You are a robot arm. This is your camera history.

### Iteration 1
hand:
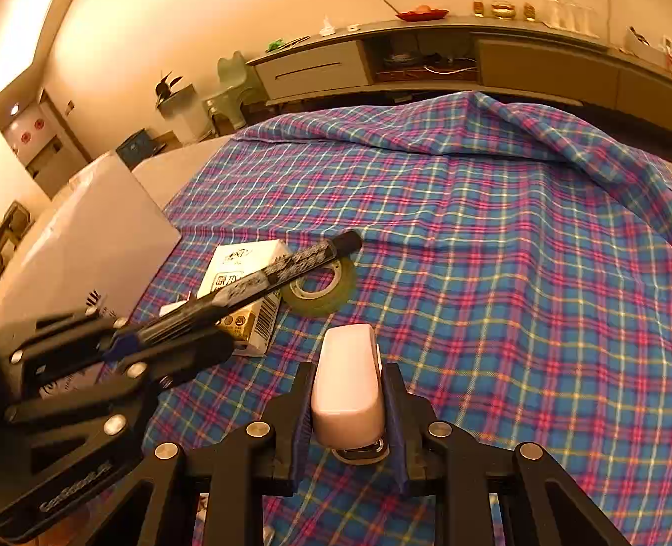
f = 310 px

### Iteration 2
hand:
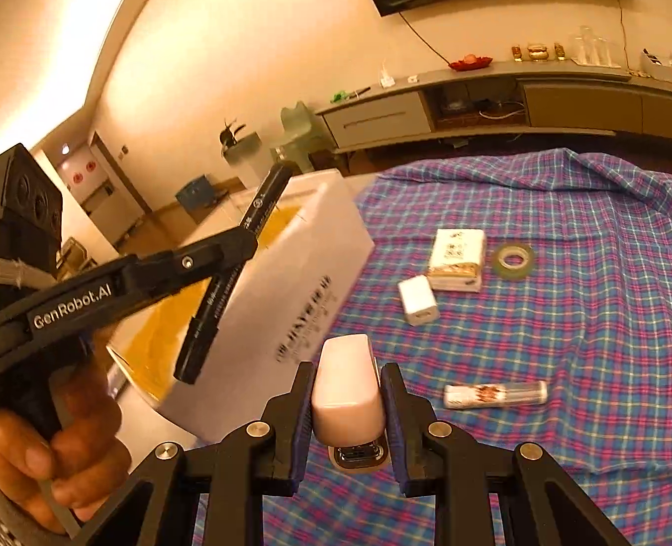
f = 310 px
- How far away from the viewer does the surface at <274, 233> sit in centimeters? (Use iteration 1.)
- About 23.2cm
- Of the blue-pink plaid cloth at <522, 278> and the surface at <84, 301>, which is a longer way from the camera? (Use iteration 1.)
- The surface at <84, 301>
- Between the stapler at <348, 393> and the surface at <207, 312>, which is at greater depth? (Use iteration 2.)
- The surface at <207, 312>
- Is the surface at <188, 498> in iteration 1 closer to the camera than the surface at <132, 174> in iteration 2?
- Yes
